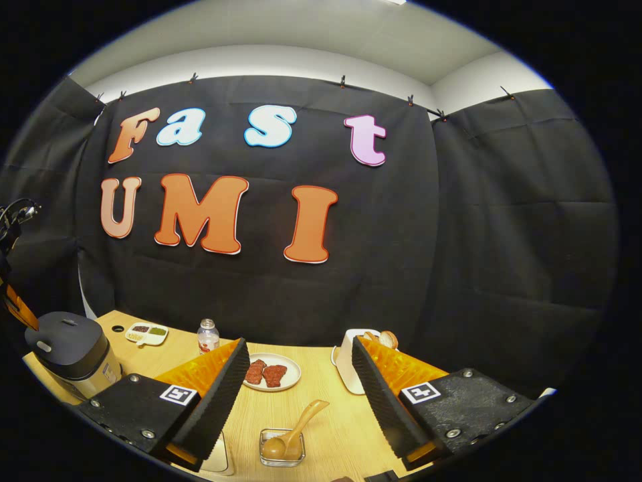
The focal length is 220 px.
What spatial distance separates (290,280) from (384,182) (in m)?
0.573

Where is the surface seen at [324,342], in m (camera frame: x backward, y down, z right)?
(-0.794, 0.470, 0.024)

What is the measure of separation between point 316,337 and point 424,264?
1.870ft

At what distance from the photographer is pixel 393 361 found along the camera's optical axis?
103 mm

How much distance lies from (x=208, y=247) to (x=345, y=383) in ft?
2.248

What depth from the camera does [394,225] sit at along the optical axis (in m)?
0.829

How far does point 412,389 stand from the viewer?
6.6cm

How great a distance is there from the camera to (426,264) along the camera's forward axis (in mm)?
862

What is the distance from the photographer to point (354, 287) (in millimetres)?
805

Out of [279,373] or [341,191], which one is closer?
[279,373]

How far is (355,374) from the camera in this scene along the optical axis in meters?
0.465

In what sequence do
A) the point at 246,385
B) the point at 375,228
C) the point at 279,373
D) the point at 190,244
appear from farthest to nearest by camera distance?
the point at 375,228
the point at 190,244
the point at 279,373
the point at 246,385

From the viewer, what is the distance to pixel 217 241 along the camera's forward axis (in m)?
0.704

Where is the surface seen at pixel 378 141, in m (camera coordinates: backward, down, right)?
(-0.815, -0.484, 0.260)

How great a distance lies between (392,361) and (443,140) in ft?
3.932

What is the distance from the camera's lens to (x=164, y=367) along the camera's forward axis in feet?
1.301

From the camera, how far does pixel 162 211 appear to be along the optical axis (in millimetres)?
653

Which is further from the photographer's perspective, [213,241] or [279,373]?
[213,241]

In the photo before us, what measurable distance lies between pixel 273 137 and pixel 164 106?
60.6cm

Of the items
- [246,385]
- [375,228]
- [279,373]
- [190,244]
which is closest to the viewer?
[246,385]

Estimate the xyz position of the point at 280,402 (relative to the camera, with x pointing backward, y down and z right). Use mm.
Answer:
(-390, 461, -87)

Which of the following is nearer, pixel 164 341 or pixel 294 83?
pixel 164 341

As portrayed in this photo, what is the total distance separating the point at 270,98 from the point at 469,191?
956mm
